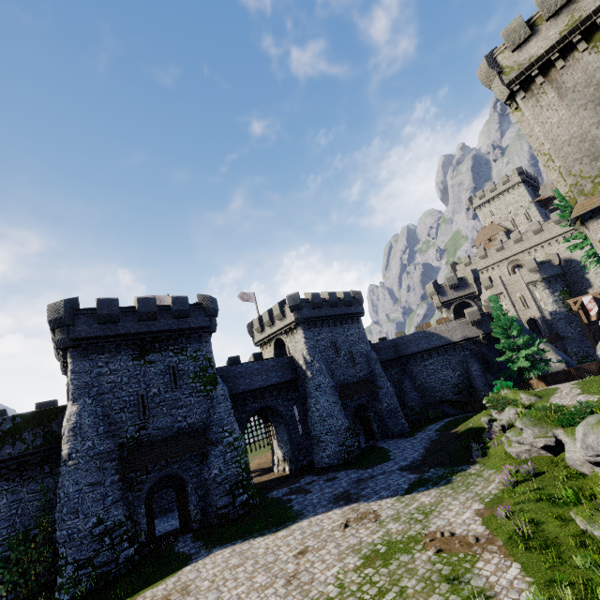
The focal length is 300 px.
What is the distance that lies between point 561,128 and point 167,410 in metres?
34.2

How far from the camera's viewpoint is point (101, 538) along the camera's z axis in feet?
56.0

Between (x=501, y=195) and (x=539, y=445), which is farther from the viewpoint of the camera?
(x=501, y=195)

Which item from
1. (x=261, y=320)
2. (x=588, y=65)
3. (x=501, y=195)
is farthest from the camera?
(x=501, y=195)

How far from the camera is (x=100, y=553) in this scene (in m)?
16.8

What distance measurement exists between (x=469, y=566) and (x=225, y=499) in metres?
16.8

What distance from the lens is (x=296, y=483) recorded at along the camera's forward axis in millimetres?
25391

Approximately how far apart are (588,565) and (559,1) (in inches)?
1206

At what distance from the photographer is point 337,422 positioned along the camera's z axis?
29109 millimetres

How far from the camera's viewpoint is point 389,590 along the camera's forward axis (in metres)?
9.98

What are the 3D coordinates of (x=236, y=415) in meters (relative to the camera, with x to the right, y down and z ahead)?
(-5.96, 10.90, 28.25)

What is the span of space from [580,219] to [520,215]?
169ft

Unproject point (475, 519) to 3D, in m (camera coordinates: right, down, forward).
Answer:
(7.37, 9.22, 12.58)

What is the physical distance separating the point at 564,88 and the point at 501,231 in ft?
162

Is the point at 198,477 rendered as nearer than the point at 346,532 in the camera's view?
No

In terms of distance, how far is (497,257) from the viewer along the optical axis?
181 feet

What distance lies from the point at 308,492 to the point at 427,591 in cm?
1413

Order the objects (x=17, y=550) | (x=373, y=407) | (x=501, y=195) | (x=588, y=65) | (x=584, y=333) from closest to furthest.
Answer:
(x=17, y=550)
(x=588, y=65)
(x=373, y=407)
(x=584, y=333)
(x=501, y=195)

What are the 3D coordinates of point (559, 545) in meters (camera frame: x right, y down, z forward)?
(8.30, 7.85, 9.61)

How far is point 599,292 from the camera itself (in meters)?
41.0

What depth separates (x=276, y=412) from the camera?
30.5m

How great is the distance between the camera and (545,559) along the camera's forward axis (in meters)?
9.48

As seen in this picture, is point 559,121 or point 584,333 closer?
point 559,121
